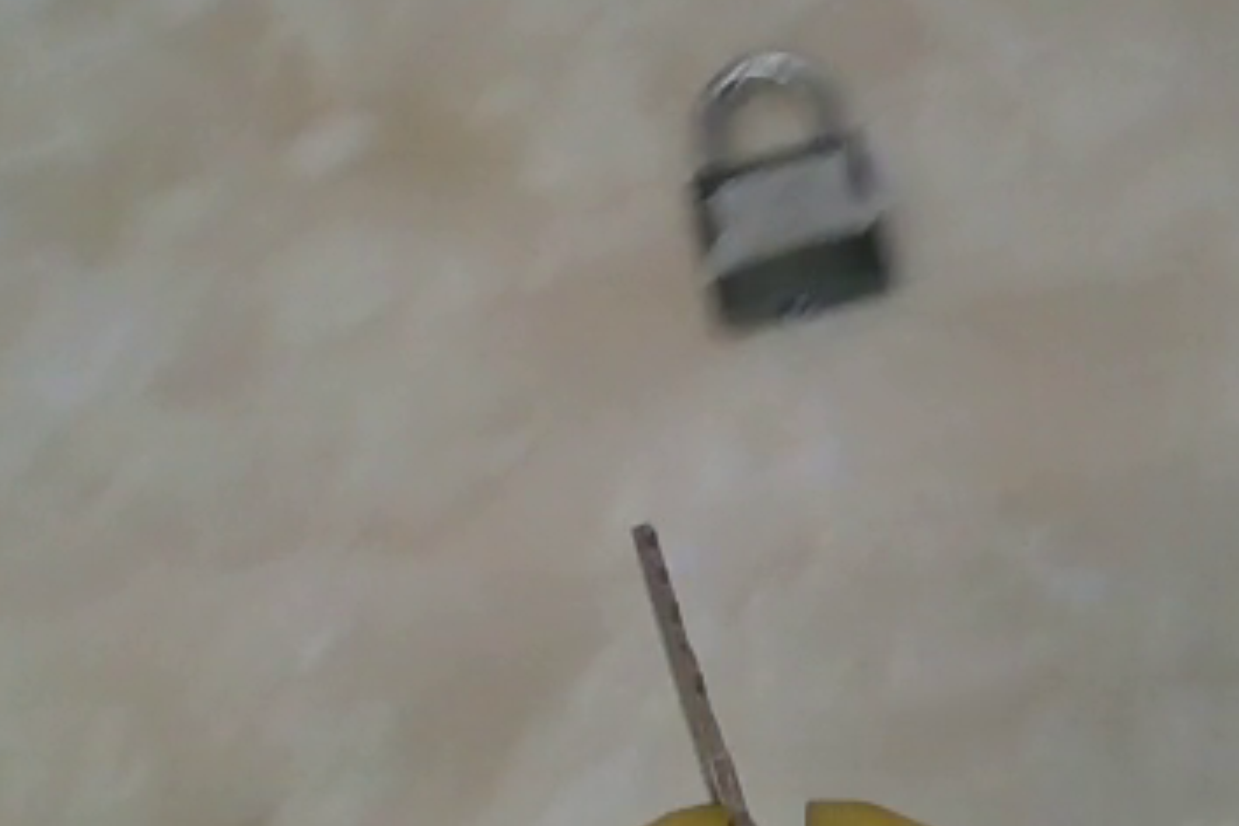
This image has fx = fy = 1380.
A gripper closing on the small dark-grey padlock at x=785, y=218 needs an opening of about 0.032m.
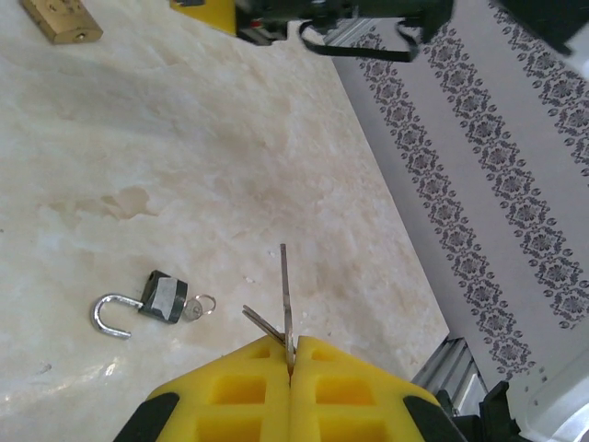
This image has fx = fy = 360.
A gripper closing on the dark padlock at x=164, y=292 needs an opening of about 0.031m.
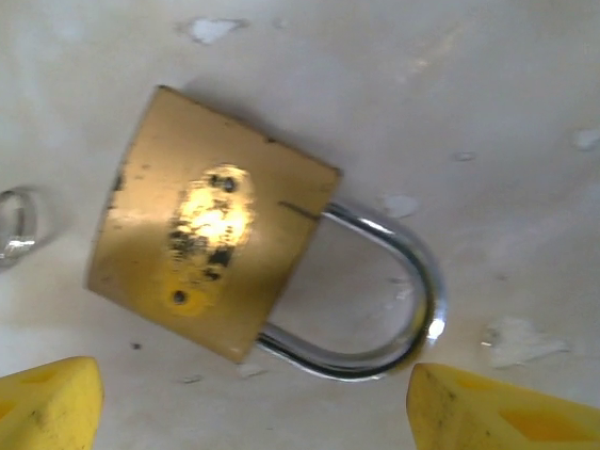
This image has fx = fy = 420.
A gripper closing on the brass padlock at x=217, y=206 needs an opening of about 0.045m.
